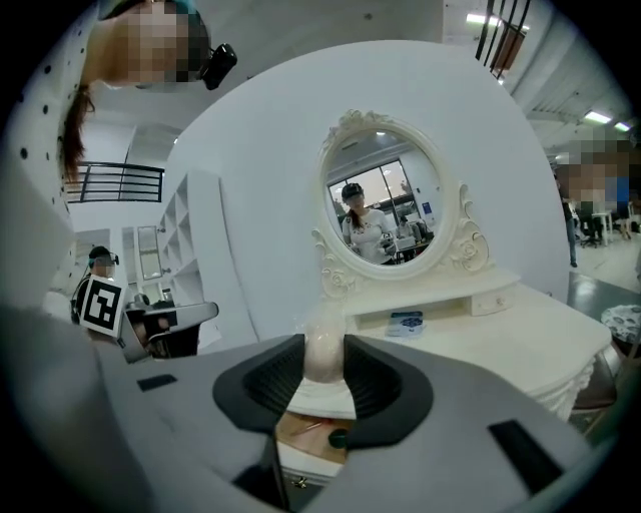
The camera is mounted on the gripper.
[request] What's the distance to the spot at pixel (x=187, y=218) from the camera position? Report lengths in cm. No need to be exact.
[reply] Approximately 82 cm.
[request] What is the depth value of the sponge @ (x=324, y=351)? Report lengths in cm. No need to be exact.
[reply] Approximately 10 cm.
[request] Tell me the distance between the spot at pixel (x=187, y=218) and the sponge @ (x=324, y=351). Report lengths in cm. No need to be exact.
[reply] Approximately 123 cm.
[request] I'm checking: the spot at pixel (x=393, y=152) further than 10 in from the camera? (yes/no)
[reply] Yes.
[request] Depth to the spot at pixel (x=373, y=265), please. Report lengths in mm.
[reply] Approximately 565 mm.
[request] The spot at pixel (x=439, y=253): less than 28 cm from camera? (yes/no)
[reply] No.
